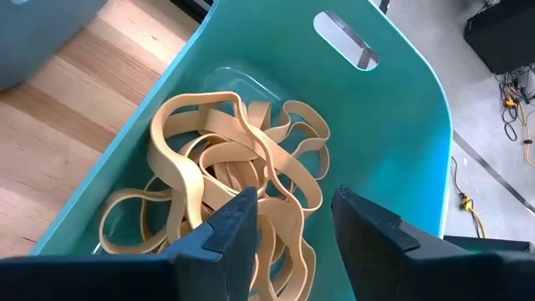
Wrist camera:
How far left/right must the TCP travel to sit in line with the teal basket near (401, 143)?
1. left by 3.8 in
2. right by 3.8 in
2
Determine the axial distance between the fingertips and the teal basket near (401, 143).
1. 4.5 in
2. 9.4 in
1
